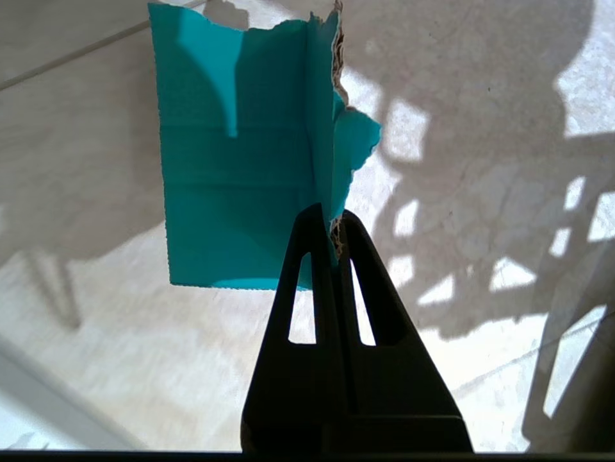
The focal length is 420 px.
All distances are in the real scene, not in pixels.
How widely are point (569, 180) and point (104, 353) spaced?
1.117 feet

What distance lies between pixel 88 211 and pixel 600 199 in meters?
0.35

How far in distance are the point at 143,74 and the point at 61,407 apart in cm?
21.6

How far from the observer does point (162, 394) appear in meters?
0.29

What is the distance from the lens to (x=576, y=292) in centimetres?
34.5

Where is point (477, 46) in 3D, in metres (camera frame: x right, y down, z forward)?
(0.099, -0.107, 0.247)

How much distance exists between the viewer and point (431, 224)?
28.8cm

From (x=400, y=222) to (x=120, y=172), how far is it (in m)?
0.18

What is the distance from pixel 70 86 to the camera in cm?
20.5

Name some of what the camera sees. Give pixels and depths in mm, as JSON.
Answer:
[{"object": "teal cardboard scrap", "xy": [239, 154], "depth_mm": 135}]

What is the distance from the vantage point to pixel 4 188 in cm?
21.6

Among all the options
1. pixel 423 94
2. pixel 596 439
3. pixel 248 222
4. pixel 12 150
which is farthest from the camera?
pixel 596 439

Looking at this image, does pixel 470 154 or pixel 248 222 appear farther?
pixel 470 154

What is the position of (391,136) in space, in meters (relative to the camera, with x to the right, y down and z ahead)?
(0.051, -0.057, 0.256)

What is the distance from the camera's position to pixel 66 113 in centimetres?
20.9

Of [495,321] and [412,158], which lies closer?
[412,158]

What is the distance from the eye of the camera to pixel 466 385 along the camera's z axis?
1.179 feet

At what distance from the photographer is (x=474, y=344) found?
0.34 m
